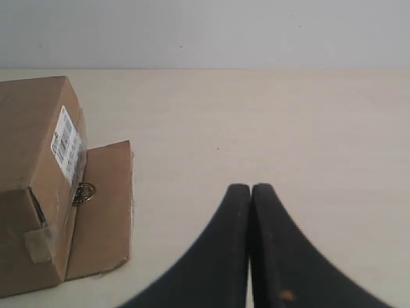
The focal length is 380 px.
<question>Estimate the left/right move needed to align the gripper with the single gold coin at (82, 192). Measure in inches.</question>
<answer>Should be 6.5 in to the left.</answer>
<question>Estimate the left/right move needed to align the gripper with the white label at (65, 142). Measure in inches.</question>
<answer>Should be 6.5 in to the left.</answer>
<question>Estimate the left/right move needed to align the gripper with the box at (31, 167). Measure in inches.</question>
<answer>Should be 6.1 in to the left.</answer>
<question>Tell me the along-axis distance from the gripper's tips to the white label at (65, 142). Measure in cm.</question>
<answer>22.1 cm along the approach axis.</answer>
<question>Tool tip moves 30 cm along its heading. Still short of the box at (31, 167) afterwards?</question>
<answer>No.</answer>
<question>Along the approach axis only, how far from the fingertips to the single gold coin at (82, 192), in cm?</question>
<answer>Estimated 24.1 cm.</answer>
